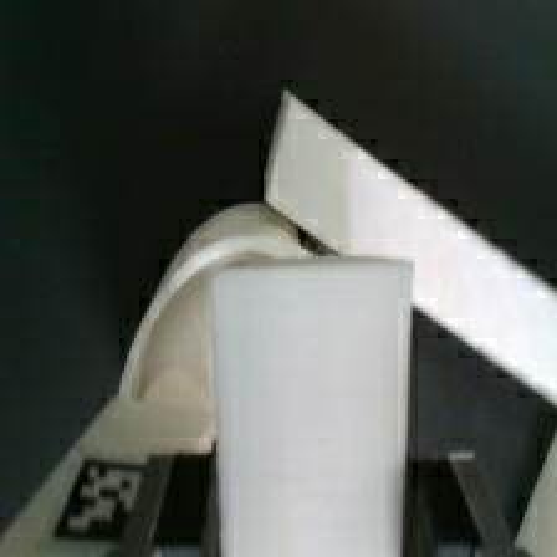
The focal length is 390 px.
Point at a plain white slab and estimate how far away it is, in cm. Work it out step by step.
Position in the image: (312, 354)
Edges: (217, 407), (406, 407)
Span in pixels = 406 - 217 = 189 px
Physical span ≈ 3.7 cm
Depth = focal length * physical span / span in pixels = 390 * 3.7 / 189 = 7.6 cm
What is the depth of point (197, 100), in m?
0.149
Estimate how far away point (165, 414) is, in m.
0.144
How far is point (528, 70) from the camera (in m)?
0.154
